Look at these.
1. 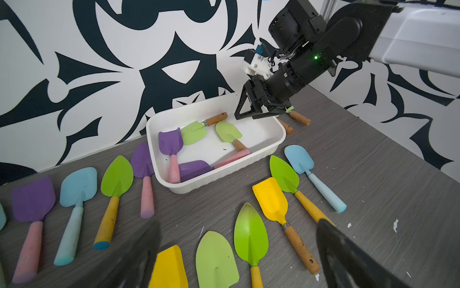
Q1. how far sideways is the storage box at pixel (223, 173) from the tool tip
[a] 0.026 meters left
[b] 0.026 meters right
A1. a

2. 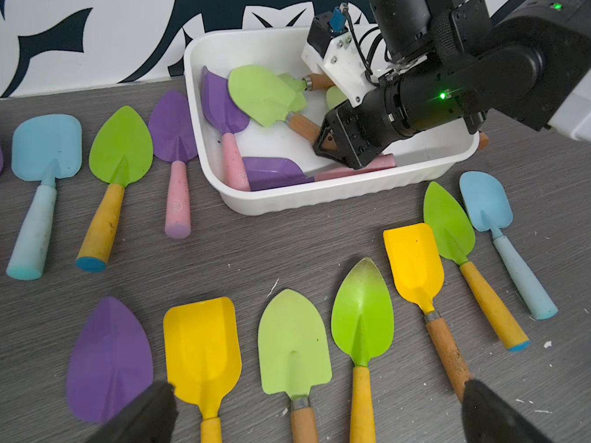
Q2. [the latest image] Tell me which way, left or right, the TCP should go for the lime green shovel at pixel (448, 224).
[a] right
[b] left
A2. a

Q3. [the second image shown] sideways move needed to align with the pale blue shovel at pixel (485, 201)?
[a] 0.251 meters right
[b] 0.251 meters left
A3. a

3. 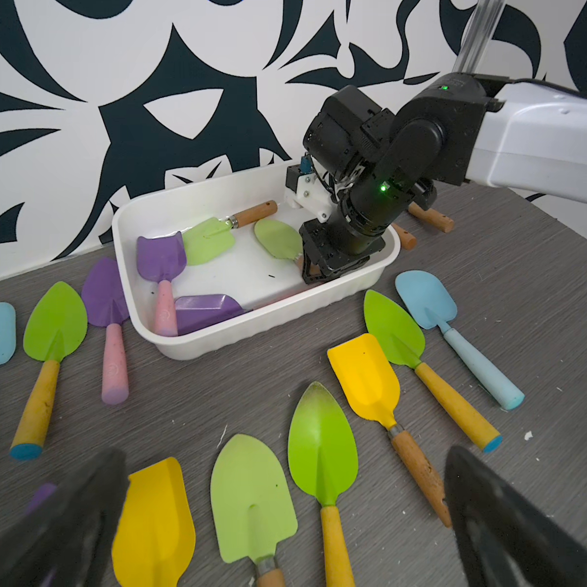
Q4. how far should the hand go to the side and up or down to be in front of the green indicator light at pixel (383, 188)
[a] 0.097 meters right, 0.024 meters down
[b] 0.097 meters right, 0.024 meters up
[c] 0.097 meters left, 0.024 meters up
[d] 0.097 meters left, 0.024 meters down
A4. b

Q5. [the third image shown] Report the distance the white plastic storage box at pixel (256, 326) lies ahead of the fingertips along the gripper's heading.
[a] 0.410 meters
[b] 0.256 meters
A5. b

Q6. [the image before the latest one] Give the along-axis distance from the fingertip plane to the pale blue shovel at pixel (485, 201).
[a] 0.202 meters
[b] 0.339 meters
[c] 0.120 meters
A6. b

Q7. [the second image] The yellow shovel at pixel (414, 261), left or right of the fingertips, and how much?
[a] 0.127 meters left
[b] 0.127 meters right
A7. b

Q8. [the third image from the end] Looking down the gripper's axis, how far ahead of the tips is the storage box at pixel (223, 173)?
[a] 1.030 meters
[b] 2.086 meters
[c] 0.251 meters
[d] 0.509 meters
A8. c

